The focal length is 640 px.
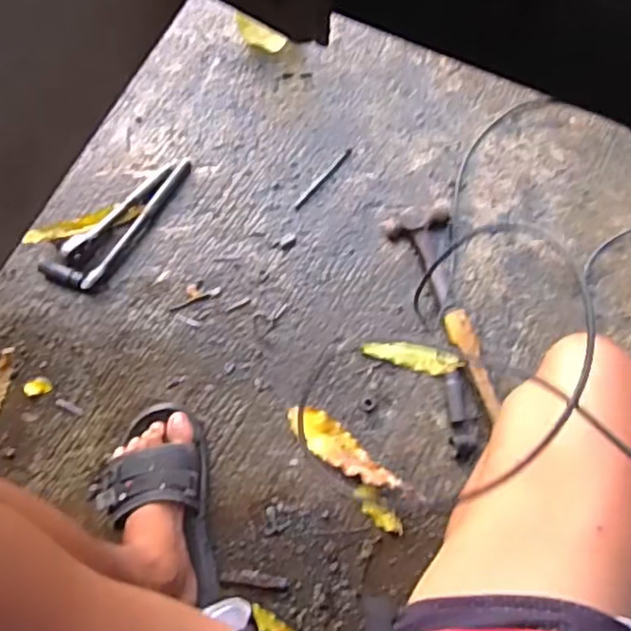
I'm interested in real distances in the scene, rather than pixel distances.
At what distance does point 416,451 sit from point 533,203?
381mm

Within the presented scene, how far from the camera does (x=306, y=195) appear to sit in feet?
2.931

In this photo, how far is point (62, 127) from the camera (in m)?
0.234

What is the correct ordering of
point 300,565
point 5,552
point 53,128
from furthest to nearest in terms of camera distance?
point 300,565
point 5,552
point 53,128

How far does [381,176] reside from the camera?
35.48 inches

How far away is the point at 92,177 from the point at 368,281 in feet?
1.365

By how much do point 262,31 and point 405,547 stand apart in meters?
0.743

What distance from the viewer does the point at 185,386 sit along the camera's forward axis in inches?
33.14

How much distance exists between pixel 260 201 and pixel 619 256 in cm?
50.1

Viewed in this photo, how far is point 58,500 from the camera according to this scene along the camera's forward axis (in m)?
0.805

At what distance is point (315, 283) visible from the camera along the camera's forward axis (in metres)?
0.870

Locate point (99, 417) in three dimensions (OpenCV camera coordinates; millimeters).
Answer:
(-282, 133, 831)

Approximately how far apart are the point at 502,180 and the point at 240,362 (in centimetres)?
44.6

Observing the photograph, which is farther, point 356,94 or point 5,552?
point 356,94

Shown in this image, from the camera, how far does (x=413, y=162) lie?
0.906m

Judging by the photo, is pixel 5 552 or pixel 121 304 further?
pixel 121 304

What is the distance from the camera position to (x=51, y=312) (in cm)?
85.5

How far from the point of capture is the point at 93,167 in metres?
0.905

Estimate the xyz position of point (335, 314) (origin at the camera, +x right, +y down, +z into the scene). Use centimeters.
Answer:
(2.7, -0.2, 85.8)

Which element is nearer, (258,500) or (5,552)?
(5,552)

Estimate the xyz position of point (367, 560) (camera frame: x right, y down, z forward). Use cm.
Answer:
(6.4, 30.4, 78.8)

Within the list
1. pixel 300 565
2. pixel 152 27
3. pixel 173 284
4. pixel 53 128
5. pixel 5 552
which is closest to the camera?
pixel 53 128

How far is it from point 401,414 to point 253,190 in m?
0.373
